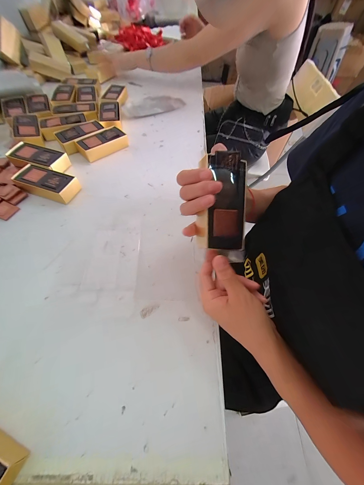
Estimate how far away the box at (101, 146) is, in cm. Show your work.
Edge pixels: (80, 153), (126, 134)
Real size: about 12.4 cm
Apparent size = sqrt((126 - 80)^2 + (153 - 134)^2) = 50 px
Focal length: about 180 px
Depth = focal length * real size / apparent size = 180 * 12.4 / 50 = 44.6 cm
